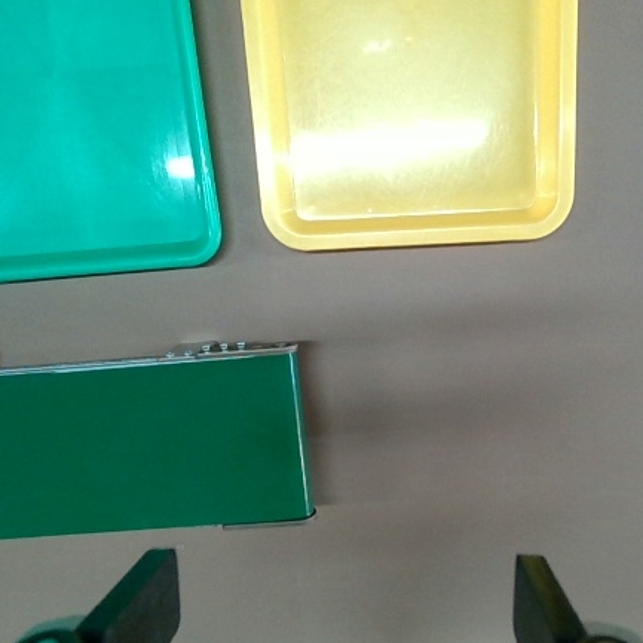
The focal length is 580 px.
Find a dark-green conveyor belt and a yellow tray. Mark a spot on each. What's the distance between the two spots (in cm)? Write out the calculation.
Dark-green conveyor belt: at (106, 446), depth ≈ 48.9 cm
Yellow tray: at (407, 119), depth ≈ 49.5 cm
Difference in the image plane ≈ 38.2 cm
Depth difference = 49.5 − 48.9 = 0.6 cm
Total distance = √(difference in the image plane² + depth difference²) = √(38.2² + 0.6²) = 38.2 cm
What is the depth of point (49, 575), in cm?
59.7
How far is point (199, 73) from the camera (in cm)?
47.0
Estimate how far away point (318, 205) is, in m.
0.511
